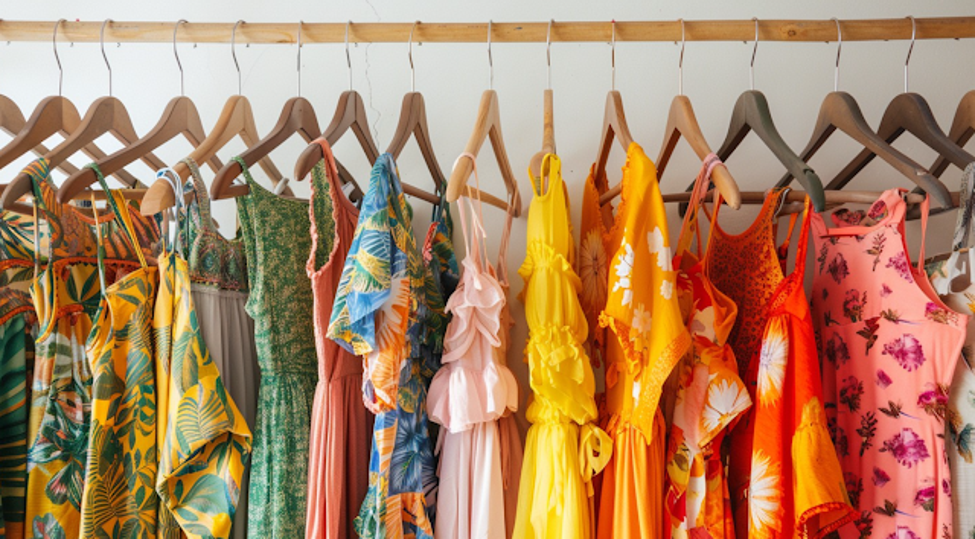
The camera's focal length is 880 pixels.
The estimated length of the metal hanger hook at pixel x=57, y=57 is 3.8 inches.
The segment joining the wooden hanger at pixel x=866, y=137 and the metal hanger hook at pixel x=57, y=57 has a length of 38.5 inches.
